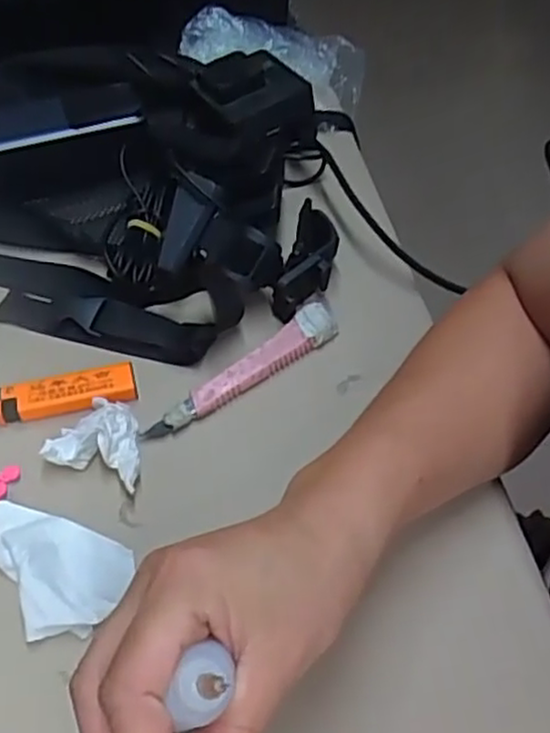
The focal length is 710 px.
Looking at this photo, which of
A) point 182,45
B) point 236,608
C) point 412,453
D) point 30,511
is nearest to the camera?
point 236,608

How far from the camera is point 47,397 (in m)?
0.405

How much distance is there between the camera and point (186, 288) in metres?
0.449

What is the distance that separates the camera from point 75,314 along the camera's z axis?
1.475 ft

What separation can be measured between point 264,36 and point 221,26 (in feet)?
0.126

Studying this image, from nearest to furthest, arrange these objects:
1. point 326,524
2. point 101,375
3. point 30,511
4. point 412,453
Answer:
point 326,524 < point 412,453 < point 30,511 < point 101,375

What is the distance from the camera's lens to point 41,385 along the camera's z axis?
1.340 feet

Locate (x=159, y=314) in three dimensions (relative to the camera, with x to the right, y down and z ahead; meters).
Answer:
(-0.075, -0.034, 0.458)

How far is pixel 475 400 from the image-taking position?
34.5 cm

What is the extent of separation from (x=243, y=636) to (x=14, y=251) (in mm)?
349

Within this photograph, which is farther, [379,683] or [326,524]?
[379,683]

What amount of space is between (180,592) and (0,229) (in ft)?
1.152

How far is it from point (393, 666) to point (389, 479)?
0.306 feet

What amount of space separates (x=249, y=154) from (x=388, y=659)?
1.083 feet

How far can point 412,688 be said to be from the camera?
330 mm

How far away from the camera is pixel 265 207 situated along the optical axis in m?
0.470

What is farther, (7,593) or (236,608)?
(7,593)

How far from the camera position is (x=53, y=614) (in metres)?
0.330

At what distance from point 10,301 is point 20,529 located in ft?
0.550

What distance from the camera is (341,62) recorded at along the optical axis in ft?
2.039

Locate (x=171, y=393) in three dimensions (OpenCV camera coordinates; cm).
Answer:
(-6.4, 1.7, 43.4)

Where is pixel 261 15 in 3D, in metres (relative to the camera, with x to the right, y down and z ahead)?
(-0.012, -0.306, 0.620)

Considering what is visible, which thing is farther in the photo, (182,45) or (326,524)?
(182,45)
